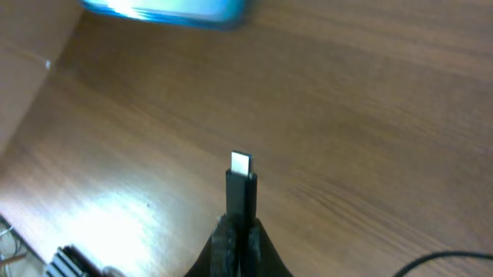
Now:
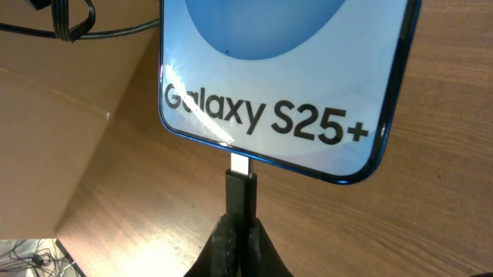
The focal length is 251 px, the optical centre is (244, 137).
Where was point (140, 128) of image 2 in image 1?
[87, 82]
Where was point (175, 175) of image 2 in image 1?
[124, 133]
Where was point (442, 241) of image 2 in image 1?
[369, 199]
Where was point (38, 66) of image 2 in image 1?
out of view
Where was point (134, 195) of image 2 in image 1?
[78, 153]
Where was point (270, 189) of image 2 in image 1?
[222, 150]
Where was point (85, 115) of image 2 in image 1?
[17, 60]
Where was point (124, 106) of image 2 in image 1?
[68, 56]
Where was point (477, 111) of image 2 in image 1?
[413, 87]
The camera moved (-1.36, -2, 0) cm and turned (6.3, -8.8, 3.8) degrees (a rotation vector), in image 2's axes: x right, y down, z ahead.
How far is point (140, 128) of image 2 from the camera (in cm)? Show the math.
Same point in image 1: (87, 82)
Lens distortion: small
Corrected for the turn = (87, 82) rotated by (-6.3, 8.8, -3.8) degrees = (136, 122)
Parallax in y = 122 − 128 = -6 px, too small to triangulate
Estimated depth ≈ 69.1 cm
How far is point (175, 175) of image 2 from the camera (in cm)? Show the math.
Same point in image 1: (124, 133)
Lens distortion: small
Corrected for the turn = (124, 133) rotated by (-6.3, 8.8, -3.8) degrees = (169, 166)
Parallax in y = 166 − 175 = -9 px, too small to triangulate
Estimated depth ≈ 57.8 cm
